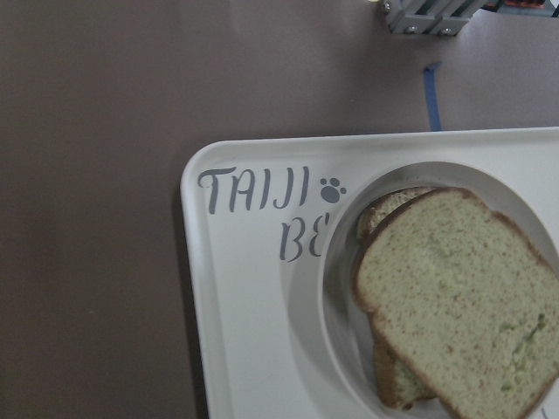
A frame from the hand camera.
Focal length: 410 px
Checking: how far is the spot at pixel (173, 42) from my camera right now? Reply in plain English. Maybe 292 millimetres.
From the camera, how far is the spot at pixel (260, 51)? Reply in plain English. Roughly 308 millimetres from the viewpoint.
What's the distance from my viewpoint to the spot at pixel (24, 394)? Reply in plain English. About 234 millimetres from the camera.
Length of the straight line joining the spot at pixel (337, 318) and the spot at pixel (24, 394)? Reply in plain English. About 196 millimetres, straight-line.
